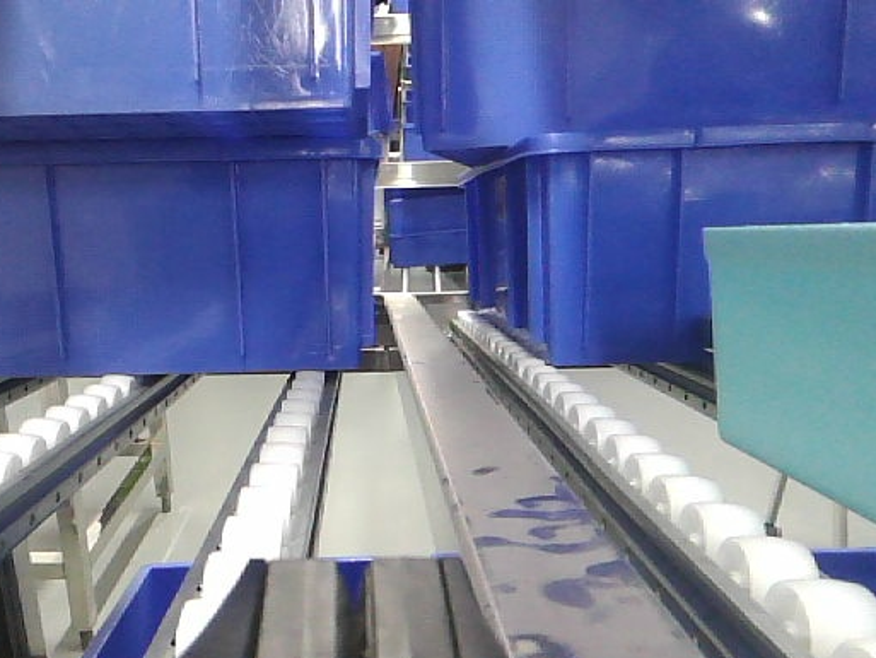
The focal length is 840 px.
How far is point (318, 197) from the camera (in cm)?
61.9
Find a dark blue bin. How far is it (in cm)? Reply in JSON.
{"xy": [93, 257], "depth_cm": 63.2}
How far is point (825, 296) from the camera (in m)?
0.339
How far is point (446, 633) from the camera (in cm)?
9.3
